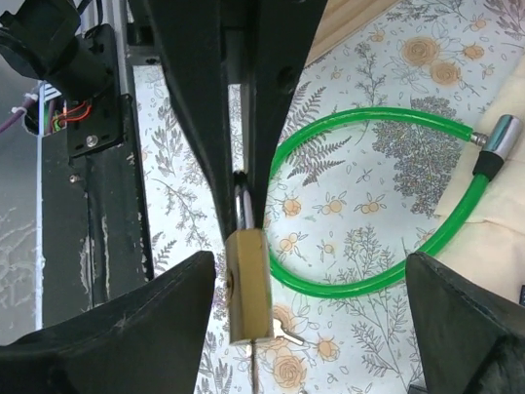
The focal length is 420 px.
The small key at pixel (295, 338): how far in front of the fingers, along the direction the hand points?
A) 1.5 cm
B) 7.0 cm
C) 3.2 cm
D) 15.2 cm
B
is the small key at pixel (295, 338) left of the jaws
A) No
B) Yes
B
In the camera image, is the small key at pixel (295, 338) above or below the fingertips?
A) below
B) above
A
